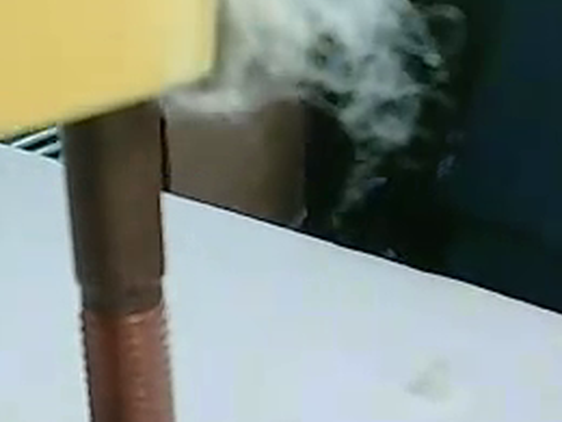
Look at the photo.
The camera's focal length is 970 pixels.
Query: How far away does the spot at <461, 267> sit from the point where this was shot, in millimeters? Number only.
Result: 545
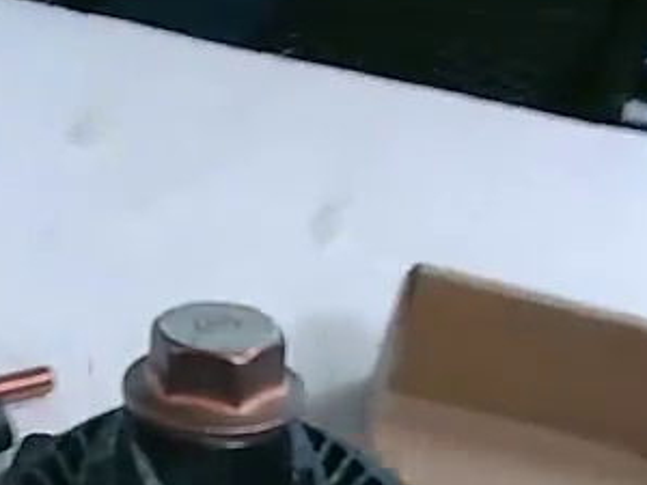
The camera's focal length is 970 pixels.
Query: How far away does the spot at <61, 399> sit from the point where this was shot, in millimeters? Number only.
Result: 305
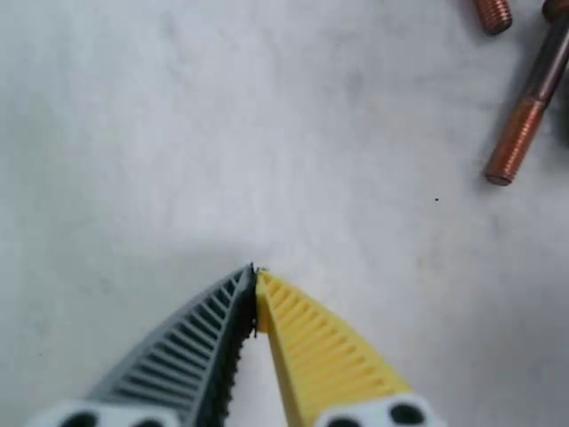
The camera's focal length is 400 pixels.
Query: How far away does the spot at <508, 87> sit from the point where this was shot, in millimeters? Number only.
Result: 146
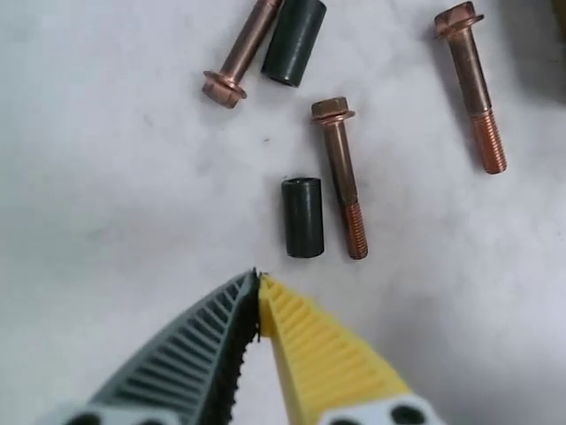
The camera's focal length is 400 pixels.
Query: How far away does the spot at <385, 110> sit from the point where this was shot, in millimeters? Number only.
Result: 188
